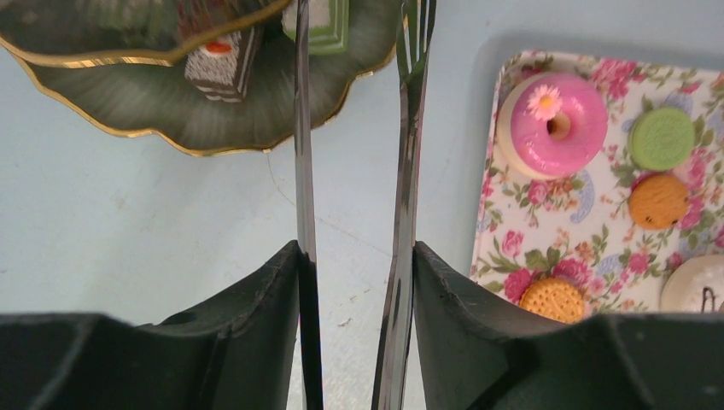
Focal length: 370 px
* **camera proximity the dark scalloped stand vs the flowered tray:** The dark scalloped stand
